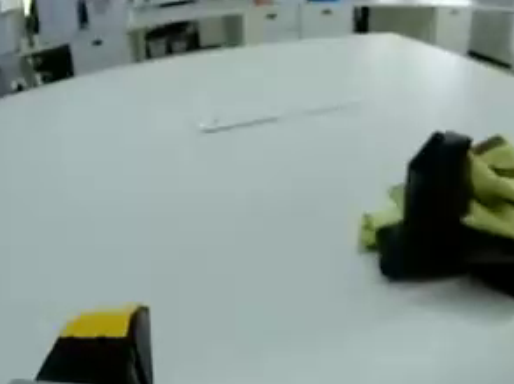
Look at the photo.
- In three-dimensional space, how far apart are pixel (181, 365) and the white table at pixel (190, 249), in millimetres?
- My estimate is 126mm.
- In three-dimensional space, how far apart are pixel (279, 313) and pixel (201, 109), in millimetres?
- My estimate is 475mm.
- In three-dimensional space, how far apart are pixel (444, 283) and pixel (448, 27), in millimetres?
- My estimate is 3215mm.
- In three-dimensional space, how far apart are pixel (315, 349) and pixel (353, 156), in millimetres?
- My estimate is 288mm.
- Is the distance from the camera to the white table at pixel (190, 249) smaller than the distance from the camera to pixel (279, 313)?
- No
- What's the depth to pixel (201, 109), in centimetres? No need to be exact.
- Roughly 67cm from the viewpoint.
